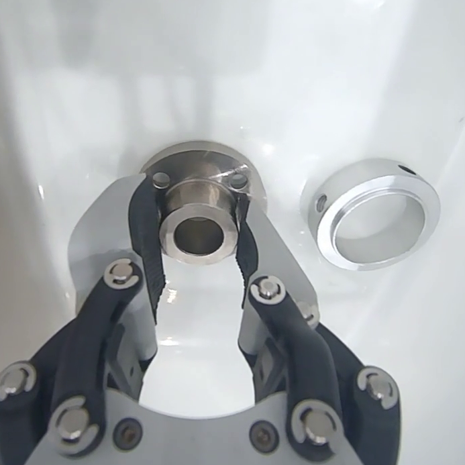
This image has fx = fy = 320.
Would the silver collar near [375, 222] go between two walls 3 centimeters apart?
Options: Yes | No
No
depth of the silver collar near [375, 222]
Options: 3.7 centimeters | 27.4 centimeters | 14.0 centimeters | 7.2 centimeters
14.0 centimeters
